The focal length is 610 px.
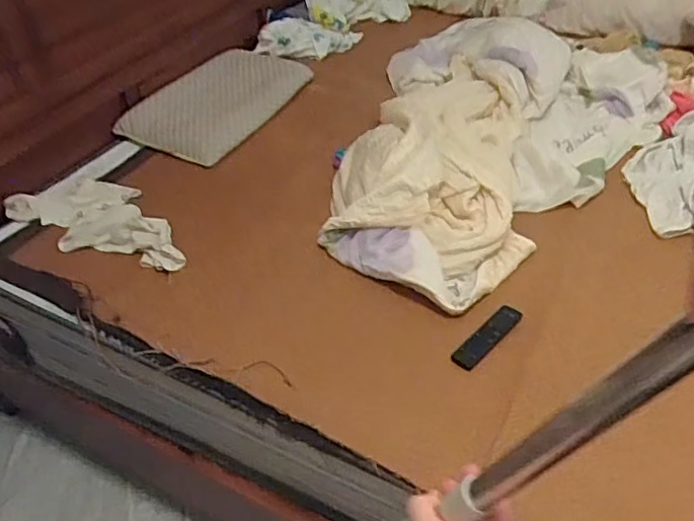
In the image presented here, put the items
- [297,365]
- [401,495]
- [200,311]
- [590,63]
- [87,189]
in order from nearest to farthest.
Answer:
[401,495] → [297,365] → [200,311] → [87,189] → [590,63]

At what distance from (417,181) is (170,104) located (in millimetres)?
677

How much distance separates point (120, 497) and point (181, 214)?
0.590 m

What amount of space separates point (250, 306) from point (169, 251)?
196 mm

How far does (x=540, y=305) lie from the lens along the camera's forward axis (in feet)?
3.360

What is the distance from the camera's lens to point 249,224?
1.217 meters

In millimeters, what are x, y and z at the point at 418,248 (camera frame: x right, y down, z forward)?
(128, -21, 1090)

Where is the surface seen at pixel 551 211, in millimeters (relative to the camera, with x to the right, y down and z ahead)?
(399, -96, 1198)

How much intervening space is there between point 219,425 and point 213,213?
17.14 inches

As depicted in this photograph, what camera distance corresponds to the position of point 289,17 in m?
1.791

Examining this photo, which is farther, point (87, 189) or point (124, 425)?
point (87, 189)

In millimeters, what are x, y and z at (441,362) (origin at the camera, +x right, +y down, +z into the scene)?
(143, 155, 935)

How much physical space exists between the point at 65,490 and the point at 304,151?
0.860 m

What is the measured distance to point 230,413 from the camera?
3.050 feet

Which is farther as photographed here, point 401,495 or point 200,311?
point 200,311

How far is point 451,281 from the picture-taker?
1048 mm

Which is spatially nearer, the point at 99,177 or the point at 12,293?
the point at 12,293

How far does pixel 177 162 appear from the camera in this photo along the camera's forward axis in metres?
1.326

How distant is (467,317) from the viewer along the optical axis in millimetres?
997

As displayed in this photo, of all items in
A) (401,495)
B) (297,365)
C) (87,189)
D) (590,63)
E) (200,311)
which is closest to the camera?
(401,495)

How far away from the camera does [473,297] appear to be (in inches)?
40.37

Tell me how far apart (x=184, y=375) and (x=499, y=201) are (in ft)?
2.110

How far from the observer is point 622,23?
1.616 meters
